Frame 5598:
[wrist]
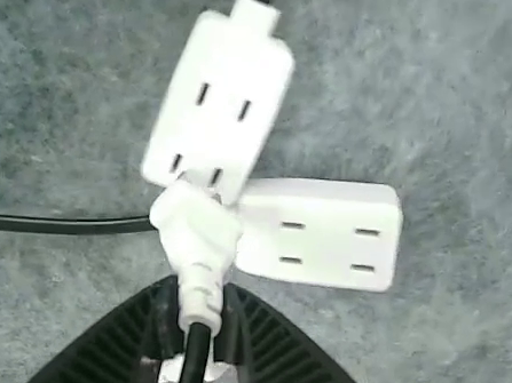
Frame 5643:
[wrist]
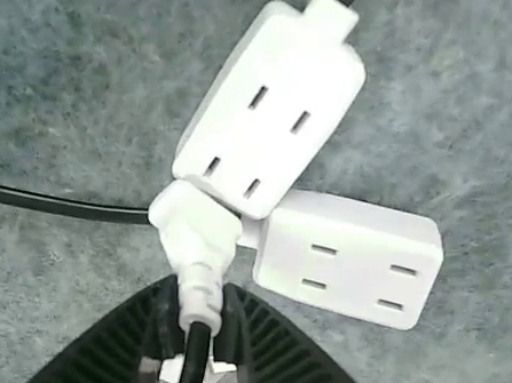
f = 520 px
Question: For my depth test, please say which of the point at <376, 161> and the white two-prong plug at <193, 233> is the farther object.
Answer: The more distant is the point at <376, 161>.

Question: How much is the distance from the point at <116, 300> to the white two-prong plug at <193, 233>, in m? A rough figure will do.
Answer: 0.07 meters or so.

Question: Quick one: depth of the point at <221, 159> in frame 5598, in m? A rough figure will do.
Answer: Roughly 0.15 meters.

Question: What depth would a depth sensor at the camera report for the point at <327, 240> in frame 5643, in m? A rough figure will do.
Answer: The point at <327, 240> in frame 5643 sits about 0.14 meters away.

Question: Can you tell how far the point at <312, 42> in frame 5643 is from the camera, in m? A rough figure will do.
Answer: It's roughly 0.12 meters from the lens.

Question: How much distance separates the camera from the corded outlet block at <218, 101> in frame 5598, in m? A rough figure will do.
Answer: About 0.14 meters.

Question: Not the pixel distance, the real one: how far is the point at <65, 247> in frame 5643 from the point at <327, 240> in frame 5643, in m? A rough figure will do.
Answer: ~0.09 meters

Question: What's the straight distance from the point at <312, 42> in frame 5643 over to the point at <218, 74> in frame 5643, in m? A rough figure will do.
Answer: Somewhere around 0.03 meters.

